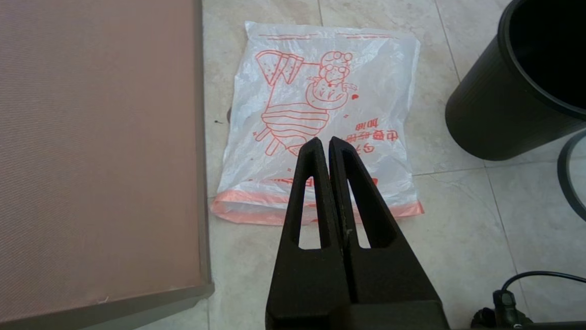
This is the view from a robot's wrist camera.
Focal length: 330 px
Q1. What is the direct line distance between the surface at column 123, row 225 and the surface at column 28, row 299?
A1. 129 mm

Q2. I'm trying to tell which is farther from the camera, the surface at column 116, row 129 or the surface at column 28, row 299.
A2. the surface at column 116, row 129

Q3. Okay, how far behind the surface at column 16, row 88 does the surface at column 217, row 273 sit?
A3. 386 mm

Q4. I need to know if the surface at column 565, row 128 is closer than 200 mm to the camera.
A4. no

